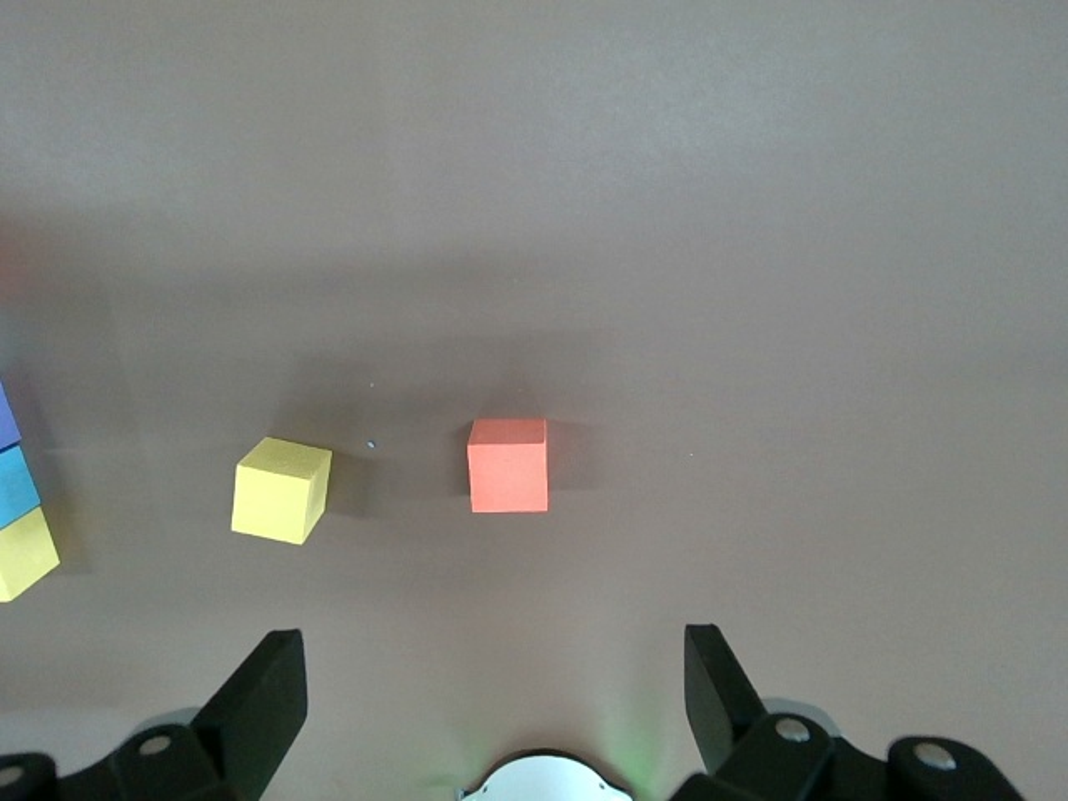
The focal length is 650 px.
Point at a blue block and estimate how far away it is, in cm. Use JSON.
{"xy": [20, 499], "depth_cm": 57.5}
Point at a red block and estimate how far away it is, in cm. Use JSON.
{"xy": [506, 449], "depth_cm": 51.0}
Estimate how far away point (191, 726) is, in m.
0.114
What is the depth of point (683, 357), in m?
0.543
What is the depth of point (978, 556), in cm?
60.2
